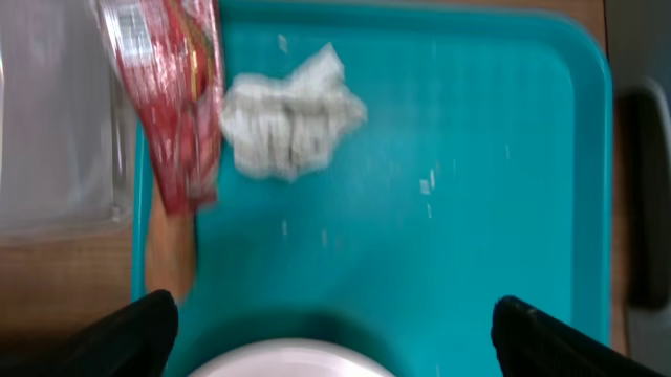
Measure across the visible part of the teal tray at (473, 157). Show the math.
Actual size: about 25.7 cm
Edge pixels: (219, 188), (610, 192)
Size in the image = sqrt((610 - 219)^2 + (192 - 188)^2) = 391 px
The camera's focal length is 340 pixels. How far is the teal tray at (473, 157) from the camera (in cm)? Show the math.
Depth = focal length * actual size / size in the image = 340 * 25.7 / 391 = 22.3 cm
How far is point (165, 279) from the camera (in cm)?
19.3
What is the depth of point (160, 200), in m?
0.199
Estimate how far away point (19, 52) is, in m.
0.211
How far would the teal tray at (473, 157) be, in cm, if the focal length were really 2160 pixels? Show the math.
Depth = focal length * actual size / size in the image = 2160 * 25.7 / 391 = 142.0 cm
